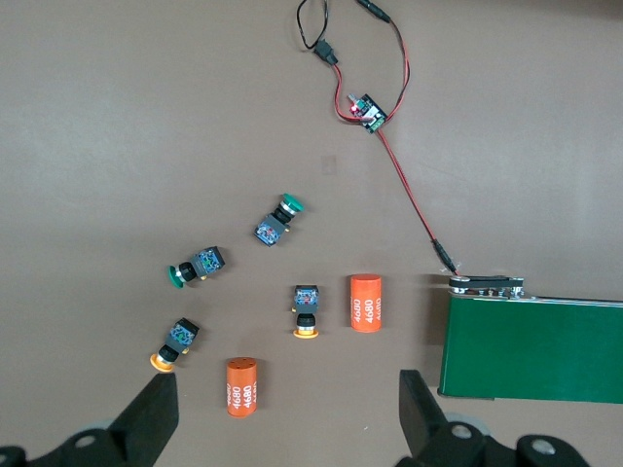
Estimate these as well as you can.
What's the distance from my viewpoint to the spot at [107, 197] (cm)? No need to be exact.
57cm.

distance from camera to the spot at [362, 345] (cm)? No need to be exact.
61cm.

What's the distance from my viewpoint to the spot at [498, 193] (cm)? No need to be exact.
59cm.

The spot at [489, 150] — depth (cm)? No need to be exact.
58cm.

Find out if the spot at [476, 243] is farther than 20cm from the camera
Yes.

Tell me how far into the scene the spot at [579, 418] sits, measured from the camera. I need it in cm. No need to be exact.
64cm.

